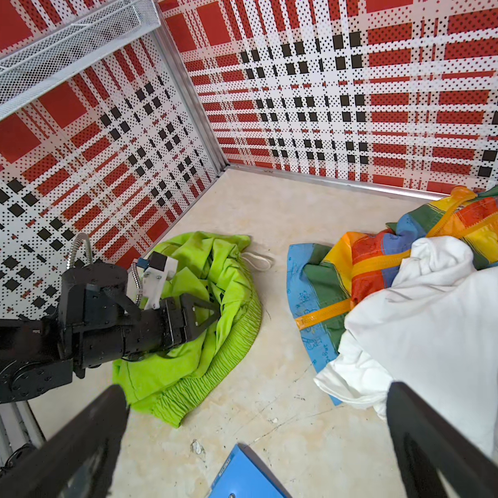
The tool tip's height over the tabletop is 33.6 centimetres.
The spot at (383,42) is 25.8 centimetres above the tabletop.
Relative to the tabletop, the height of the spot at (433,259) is 10.1 centimetres.
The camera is 43.3 centimetres above the tabletop.
